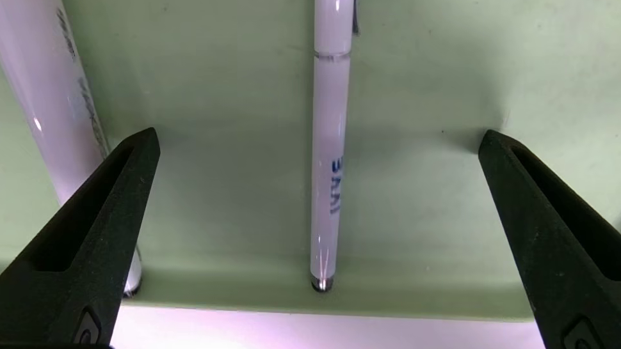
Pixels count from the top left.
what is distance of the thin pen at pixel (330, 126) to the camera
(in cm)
12 cm
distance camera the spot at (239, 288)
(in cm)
16 cm
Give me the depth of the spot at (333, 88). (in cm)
11 cm
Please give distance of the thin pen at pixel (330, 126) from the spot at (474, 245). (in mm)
75 mm
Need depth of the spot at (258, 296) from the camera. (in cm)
16 cm
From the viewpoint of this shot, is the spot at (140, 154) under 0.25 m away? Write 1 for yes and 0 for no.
1
